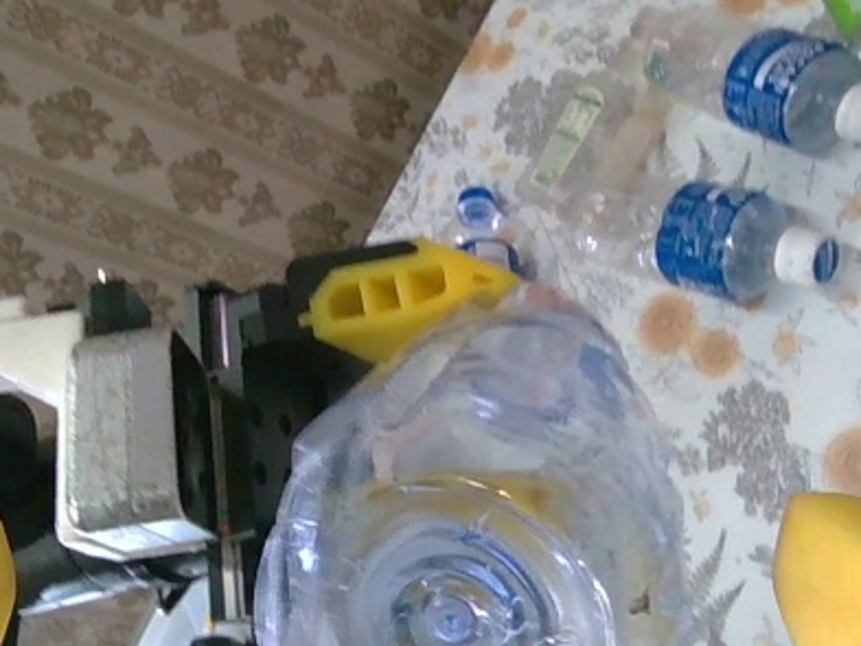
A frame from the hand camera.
Q: Give me the range from the camera to the white bottle at pixel (x=724, y=241).
[A] 892 mm
[B] 244 mm
[C] 467 mm
A: C
Q: How far is the blue-capped bottle at pixel (x=794, y=88) from where the picture was taken?
[A] 247 mm
[B] 466 mm
A: B
Q: For the log: distance between the blue-capped bottle at pixel (x=794, y=88) and the white bottle at pixel (x=724, y=241)?
[A] 186 mm
[B] 754 mm
[C] 374 mm
[D] 92 mm
A: D
Q: Edge to edge, how wide is the white bottle at pixel (x=724, y=241)?
[A] 60 mm
[B] 42 mm
A: A
